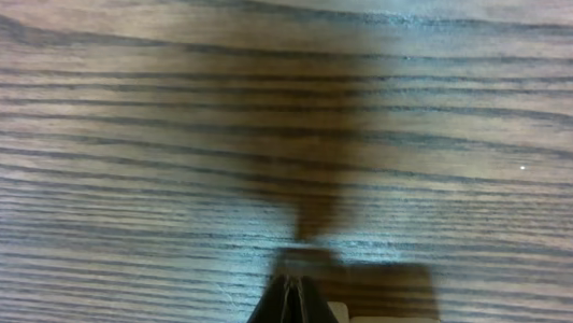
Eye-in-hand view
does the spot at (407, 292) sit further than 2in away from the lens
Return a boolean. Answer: true
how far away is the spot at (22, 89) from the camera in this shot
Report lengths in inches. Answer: about 4.2in
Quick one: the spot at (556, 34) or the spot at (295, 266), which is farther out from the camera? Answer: the spot at (295, 266)
